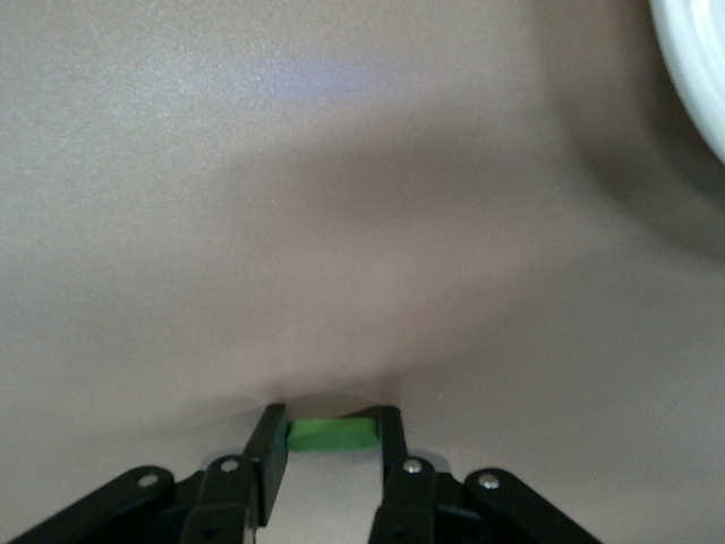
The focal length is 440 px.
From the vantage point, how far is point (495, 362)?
151mm

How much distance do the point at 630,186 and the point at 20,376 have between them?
211mm

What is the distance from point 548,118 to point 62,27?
0.454 feet

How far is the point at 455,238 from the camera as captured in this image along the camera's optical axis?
13.8cm

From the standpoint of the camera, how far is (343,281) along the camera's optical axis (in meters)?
0.142

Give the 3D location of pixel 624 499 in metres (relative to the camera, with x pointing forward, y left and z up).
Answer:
(0.170, -0.102, -0.089)

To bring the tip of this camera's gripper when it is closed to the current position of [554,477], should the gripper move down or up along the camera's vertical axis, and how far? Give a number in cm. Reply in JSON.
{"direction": "down", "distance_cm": 1.9}

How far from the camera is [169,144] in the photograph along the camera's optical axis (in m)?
0.129

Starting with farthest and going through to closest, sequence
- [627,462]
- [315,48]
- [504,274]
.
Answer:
[627,462] > [504,274] > [315,48]

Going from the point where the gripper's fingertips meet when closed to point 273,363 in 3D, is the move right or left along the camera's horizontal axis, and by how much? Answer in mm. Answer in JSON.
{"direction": "left", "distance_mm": 21}

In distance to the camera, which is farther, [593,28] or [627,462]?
[627,462]

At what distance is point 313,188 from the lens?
5.23 inches

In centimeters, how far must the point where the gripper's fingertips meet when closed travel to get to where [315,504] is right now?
3.2

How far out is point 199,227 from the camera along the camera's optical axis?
0.136m

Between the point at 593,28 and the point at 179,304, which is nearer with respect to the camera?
the point at 593,28

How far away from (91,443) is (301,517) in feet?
0.274

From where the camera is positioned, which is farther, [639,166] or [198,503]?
[639,166]

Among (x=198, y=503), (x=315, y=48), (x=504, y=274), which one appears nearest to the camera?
(x=198, y=503)

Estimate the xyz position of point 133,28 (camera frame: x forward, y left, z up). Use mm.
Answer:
(119, 64, 67)

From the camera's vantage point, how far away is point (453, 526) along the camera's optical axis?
10.5 centimetres

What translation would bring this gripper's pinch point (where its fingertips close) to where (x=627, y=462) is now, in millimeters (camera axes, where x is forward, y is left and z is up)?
(1, -110, -12)

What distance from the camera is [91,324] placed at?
145 millimetres

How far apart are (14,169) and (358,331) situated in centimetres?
11.6

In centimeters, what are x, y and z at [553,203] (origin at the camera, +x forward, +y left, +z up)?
(13.5, -5.8, 2.2)

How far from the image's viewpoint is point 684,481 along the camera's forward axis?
0.168 m

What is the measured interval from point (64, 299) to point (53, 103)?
61 millimetres

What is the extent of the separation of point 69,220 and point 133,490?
0.083 metres
